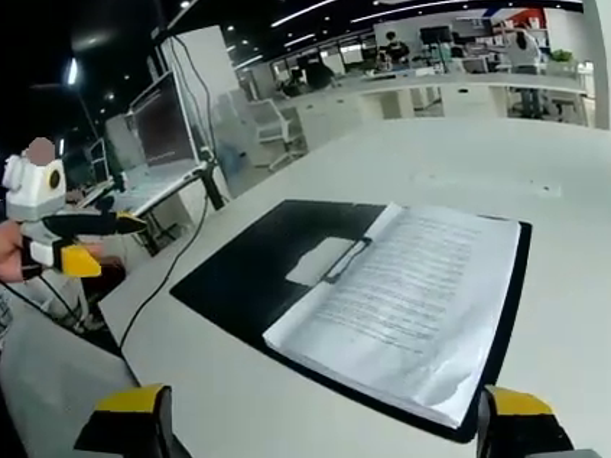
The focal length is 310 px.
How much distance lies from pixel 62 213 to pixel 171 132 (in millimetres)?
439

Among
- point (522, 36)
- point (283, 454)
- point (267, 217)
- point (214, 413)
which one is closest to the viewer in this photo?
point (283, 454)

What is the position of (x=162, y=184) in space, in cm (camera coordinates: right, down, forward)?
(-33.5, -11.1, 65.9)

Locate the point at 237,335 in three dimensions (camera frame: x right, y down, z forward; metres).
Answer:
(-0.081, 0.124, 0.336)

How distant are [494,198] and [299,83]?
496.2cm

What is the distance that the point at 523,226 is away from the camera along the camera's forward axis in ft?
1.124

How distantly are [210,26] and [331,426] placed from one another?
18.074ft

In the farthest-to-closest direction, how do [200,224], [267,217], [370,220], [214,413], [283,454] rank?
[200,224] → [267,217] → [370,220] → [214,413] → [283,454]

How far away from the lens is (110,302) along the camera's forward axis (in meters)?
0.518

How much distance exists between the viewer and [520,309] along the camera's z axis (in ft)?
0.781

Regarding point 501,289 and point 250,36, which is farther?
point 250,36

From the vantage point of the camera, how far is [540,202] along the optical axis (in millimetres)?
377

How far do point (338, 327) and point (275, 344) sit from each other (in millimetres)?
68

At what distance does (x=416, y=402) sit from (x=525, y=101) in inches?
182.97

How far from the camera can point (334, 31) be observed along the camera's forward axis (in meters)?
4.714

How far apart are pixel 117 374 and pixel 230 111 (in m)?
3.988

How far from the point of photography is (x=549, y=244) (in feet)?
0.971

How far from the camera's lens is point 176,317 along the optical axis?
40.6cm

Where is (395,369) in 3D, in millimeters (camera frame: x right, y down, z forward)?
(73, 113, 222)

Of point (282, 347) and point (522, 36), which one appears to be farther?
point (522, 36)

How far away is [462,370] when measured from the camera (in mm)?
199

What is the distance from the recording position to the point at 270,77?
15.897 ft

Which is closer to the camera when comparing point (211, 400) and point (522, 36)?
point (211, 400)
